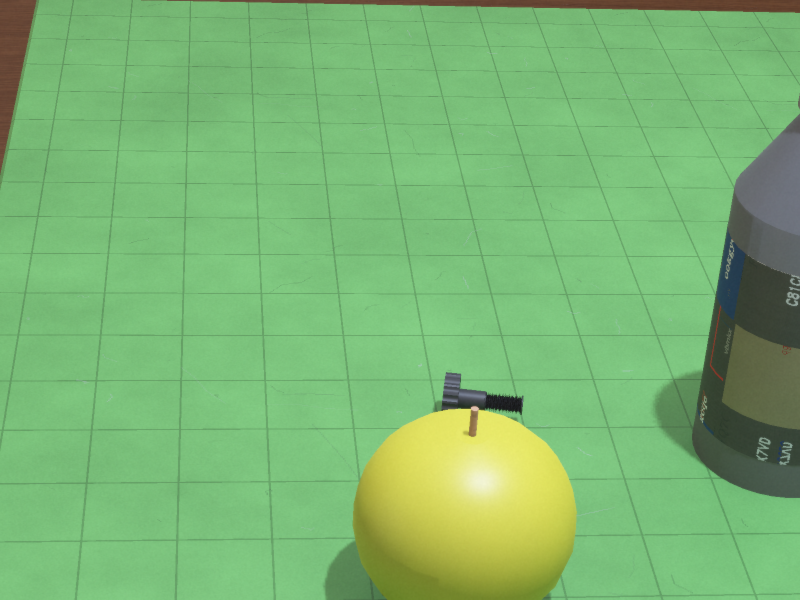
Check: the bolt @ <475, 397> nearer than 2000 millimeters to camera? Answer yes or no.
Yes.
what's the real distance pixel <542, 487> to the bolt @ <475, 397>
Approximately 126 millimeters.
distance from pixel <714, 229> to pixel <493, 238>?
Approximately 106 millimeters.
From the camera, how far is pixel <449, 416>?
Approximately 603 millimeters.
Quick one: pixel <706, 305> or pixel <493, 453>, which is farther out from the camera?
Pixel <706, 305>.
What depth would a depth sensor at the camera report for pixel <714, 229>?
Approximately 860 millimeters.
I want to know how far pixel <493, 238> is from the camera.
Approximately 841 millimeters.
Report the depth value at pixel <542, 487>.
Approximately 585 millimeters.
